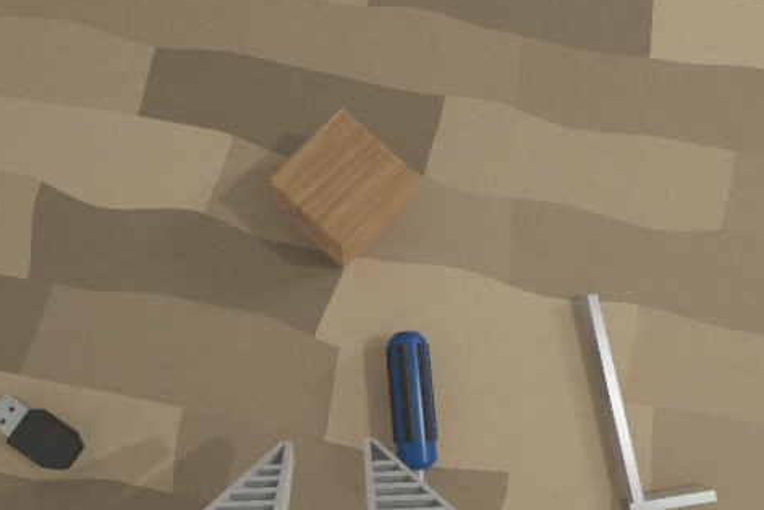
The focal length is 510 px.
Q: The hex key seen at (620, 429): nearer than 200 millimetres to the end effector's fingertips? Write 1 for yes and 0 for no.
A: 1
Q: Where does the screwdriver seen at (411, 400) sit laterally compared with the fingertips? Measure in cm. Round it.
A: 3 centimetres to the right, more or less.
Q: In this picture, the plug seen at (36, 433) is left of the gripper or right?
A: Left, judging by the image.
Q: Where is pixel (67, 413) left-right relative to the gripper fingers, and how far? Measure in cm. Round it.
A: 10 centimetres to the left or so.
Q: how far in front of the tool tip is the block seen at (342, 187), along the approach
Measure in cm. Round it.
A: 7 centimetres from the fingertips.
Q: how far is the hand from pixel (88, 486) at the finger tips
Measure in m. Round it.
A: About 0.11 metres from pixel (88, 486).
